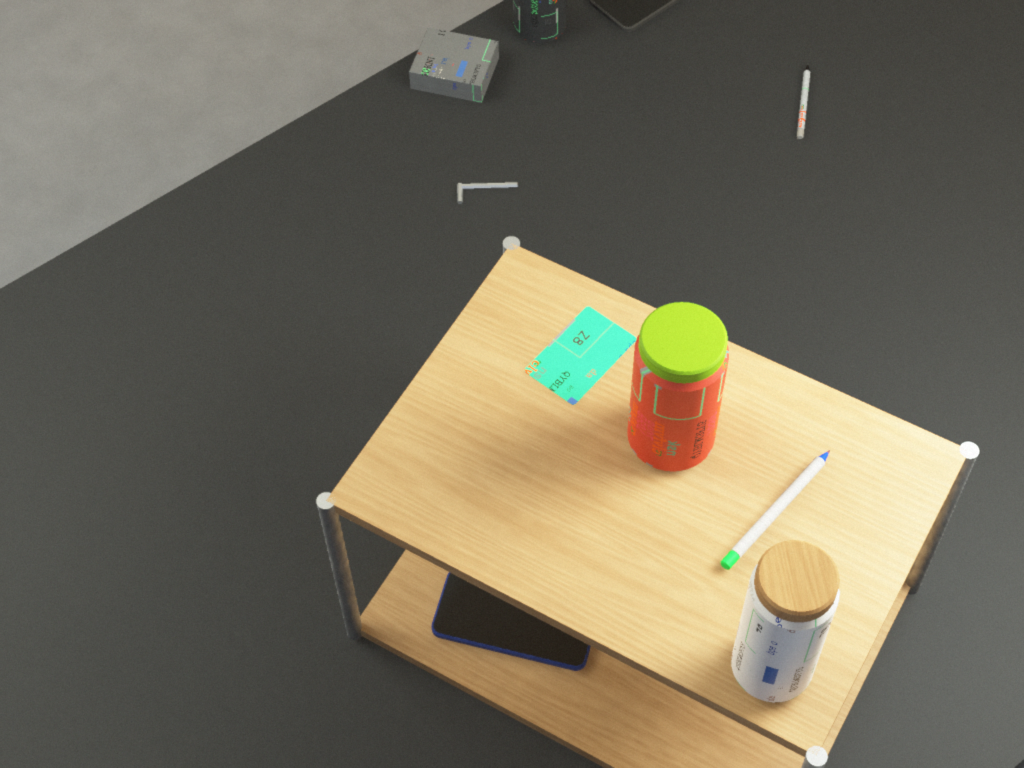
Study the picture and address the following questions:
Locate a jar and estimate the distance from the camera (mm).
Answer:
(677, 386), 1232 mm

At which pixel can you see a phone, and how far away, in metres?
[502,627], 1.517 metres

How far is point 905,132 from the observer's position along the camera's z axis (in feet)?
6.083

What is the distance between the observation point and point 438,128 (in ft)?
6.123

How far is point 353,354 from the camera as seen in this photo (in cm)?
170.5

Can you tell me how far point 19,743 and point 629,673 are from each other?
0.544 meters

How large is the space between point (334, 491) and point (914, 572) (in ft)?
1.785

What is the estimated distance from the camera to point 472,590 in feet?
5.044

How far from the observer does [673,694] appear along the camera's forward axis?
148.9 centimetres

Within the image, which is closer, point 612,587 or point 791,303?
point 612,587

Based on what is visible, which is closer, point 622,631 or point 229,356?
point 622,631

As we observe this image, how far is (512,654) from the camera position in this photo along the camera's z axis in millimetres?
1507

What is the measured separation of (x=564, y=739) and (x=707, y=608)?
260 mm

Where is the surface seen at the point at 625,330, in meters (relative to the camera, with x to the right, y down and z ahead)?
(0.095, -0.045, 1.412)

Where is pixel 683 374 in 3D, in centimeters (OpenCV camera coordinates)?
(12.4, -0.7, 121.9)

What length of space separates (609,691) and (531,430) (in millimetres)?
278

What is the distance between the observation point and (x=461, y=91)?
6.162ft

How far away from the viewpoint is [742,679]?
4.014ft

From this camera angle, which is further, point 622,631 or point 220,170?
point 220,170
